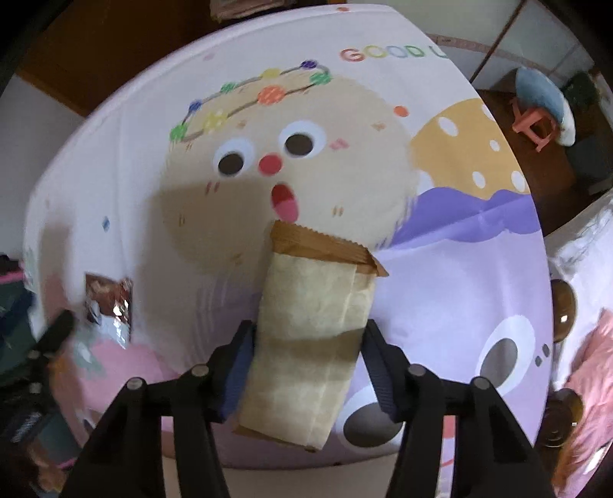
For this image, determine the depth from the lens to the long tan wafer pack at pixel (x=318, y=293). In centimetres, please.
10.6 centimeters
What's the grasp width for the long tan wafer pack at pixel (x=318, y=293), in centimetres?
5.0 centimeters
